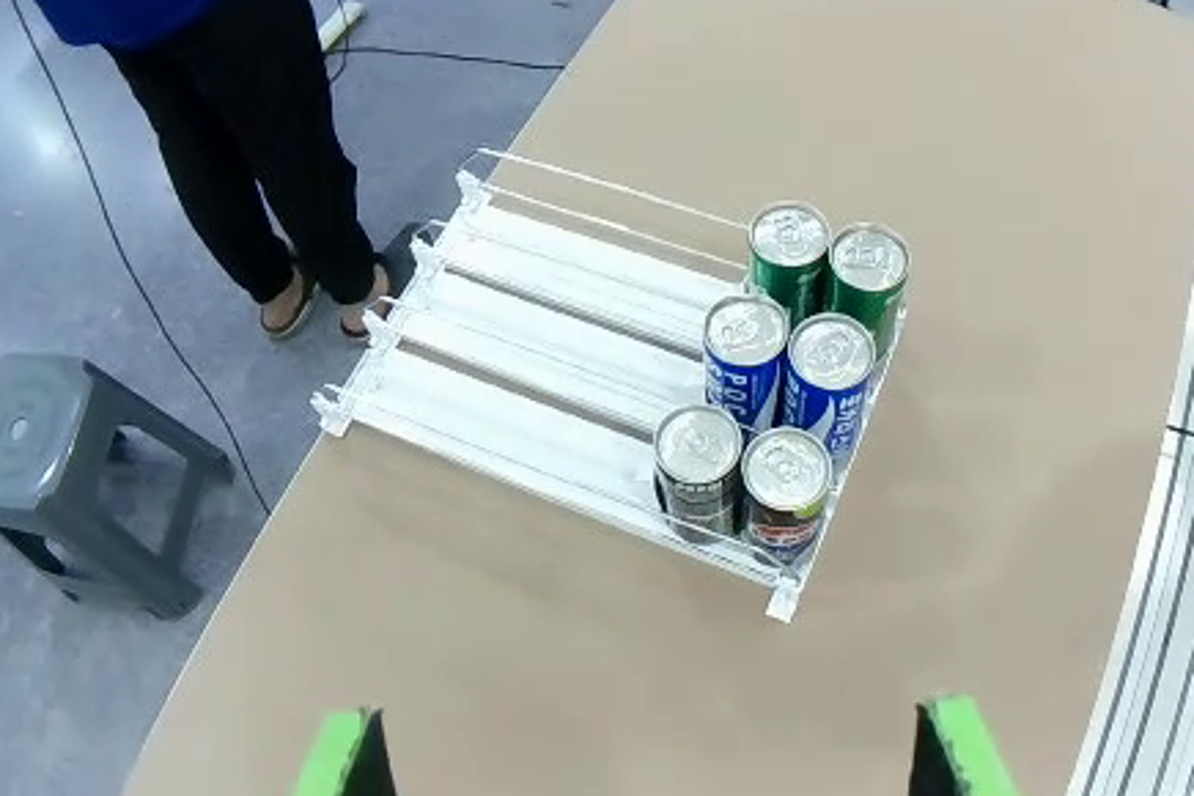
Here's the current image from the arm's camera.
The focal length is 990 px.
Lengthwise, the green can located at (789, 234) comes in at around 74 millimetres.
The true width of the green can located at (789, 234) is 47 millimetres.
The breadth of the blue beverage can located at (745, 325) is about 45 millimetres.
